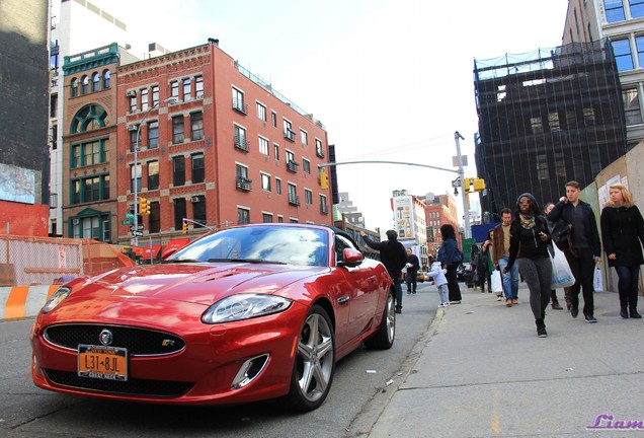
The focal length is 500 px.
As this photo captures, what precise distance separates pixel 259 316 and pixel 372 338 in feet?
9.83

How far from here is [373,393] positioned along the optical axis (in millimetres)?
3947

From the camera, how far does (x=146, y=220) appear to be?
128 ft

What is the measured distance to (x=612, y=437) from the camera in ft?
8.41

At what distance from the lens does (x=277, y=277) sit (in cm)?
353

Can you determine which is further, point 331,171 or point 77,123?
point 331,171

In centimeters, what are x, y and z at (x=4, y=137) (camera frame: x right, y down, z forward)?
(-1509, -387, 2355)

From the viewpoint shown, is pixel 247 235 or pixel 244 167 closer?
pixel 247 235

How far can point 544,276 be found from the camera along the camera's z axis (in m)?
5.91

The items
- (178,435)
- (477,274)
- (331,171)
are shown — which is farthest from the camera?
(331,171)

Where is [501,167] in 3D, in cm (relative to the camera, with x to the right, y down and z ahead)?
(1307, -372, 3603)

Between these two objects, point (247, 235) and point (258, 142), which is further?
point (258, 142)

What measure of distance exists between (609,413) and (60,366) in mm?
3303

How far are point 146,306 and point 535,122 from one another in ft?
123

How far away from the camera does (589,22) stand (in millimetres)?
35094

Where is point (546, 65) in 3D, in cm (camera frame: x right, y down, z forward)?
(1629, -1114, 3597)

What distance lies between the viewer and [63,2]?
4869 cm

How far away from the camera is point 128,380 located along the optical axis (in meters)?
2.90

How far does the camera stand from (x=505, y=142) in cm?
3603

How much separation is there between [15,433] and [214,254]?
199cm

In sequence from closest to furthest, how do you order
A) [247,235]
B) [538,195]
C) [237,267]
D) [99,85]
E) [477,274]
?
[237,267] < [247,235] < [477,274] < [538,195] < [99,85]

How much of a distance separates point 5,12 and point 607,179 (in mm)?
26819

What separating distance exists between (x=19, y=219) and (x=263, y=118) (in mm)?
24578
